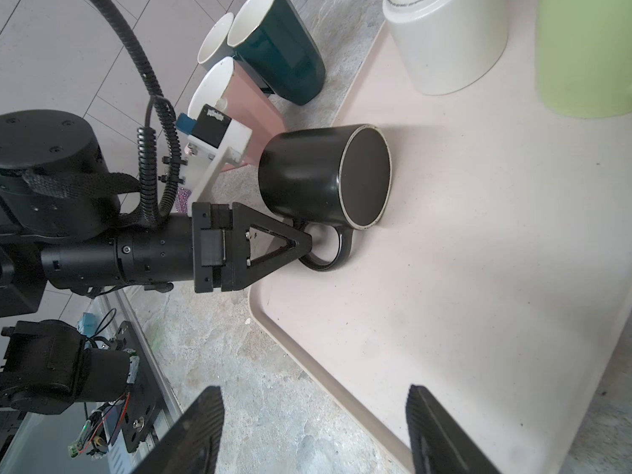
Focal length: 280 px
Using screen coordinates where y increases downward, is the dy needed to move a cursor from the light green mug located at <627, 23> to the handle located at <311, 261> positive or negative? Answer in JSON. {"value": "positive"}
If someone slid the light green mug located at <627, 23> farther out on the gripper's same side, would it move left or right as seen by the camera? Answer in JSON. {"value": "right"}
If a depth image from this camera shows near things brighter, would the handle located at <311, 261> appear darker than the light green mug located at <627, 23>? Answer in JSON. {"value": "yes"}
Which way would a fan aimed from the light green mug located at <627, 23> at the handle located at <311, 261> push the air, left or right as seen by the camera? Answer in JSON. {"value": "left"}
